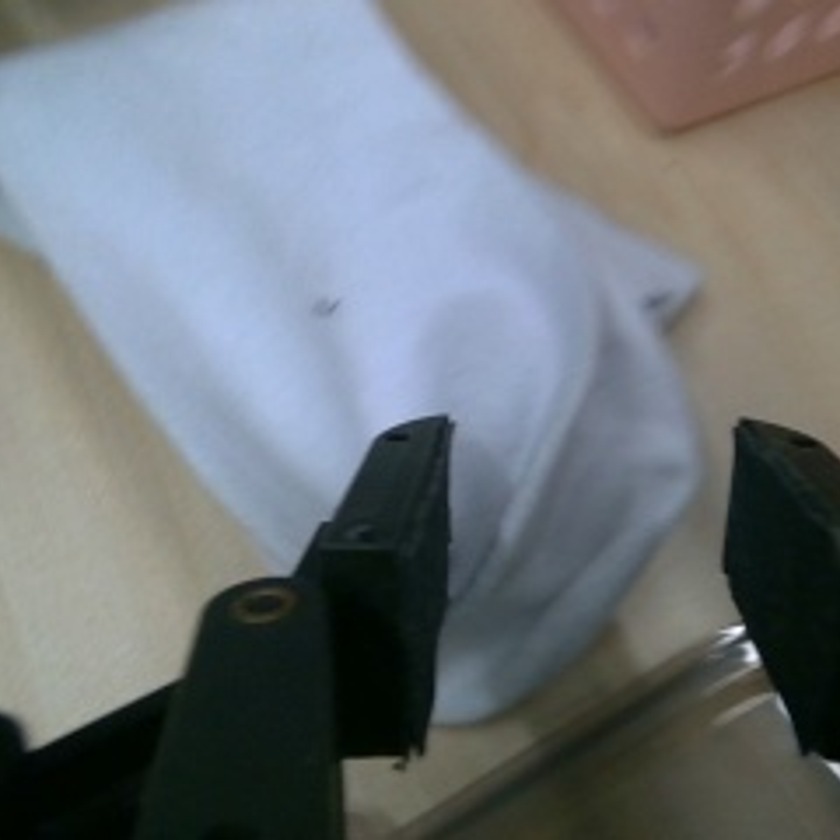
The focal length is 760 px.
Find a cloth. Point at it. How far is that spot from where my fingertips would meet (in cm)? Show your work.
Where the fingertips would meet: at (577, 464), depth ≈ 11.2 cm
Cloth: at (334, 281), depth ≈ 14.0 cm
Forward = object depth - fingertip depth = 14.0 - 11.2 = 2.8 cm
Right of the fingertips ≈ -4.3 cm
Down from the fingertips ≈ -3.2 cm
Straight-line distance = sqrt(forward^2 + right^2 + down^2) = sqrt(2.8^2 + (-4.3)^2 + (-3.2)^2) = 6.0 cm
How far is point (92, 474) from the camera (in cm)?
14.1
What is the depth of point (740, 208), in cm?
17.6
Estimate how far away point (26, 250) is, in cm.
16.0
